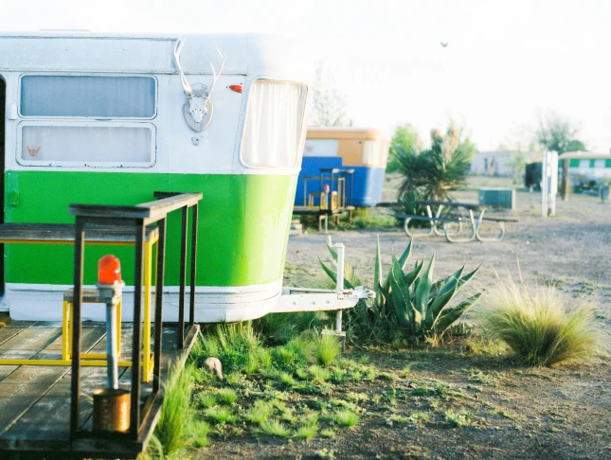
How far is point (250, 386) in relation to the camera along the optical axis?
5099mm

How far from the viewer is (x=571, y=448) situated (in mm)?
4196

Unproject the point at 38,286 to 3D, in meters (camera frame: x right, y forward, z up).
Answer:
(-1.92, 5.19, -0.41)

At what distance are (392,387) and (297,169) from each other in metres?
1.81

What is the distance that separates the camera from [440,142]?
19.5 metres

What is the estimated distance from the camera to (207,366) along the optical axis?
5229mm

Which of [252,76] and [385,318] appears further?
[385,318]

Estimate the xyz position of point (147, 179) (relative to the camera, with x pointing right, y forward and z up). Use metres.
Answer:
(-1.13, 5.17, 0.36)

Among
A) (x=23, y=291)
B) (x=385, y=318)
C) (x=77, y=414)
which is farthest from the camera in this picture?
(x=385, y=318)

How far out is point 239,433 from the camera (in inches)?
168

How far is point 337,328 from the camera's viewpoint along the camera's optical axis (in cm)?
633

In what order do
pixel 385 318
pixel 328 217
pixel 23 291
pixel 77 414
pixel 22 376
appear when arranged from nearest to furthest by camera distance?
1. pixel 77 414
2. pixel 22 376
3. pixel 23 291
4. pixel 385 318
5. pixel 328 217

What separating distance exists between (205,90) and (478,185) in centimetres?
4015

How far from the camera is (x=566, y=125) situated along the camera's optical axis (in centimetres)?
5726

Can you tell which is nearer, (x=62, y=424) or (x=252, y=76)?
(x=62, y=424)

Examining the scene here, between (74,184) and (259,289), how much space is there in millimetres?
1543

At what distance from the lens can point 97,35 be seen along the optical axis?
5.13m

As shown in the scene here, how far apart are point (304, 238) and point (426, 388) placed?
33.4 feet

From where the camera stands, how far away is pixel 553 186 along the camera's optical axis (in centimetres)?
2178

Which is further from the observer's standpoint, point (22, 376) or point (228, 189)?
point (228, 189)

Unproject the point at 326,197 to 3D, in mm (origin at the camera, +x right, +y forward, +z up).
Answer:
(476, 16633, 747)

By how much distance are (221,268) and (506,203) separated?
16932 millimetres

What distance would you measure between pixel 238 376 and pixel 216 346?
1.21ft
